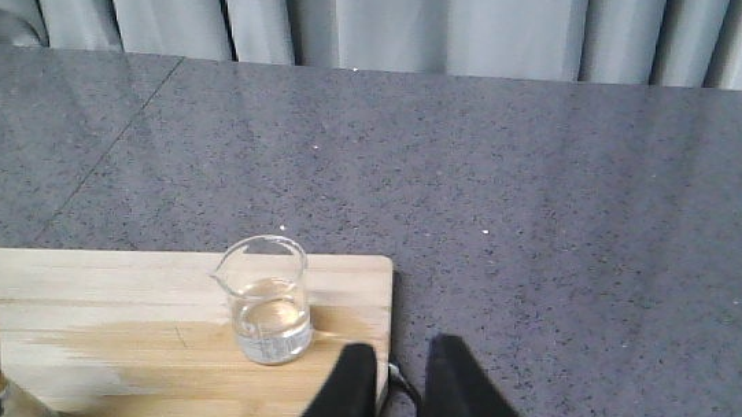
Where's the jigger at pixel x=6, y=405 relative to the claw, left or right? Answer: Left.
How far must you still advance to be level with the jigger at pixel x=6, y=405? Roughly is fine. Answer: 174 millimeters.
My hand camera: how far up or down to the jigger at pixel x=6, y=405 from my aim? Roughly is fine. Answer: 133 millimeters down.
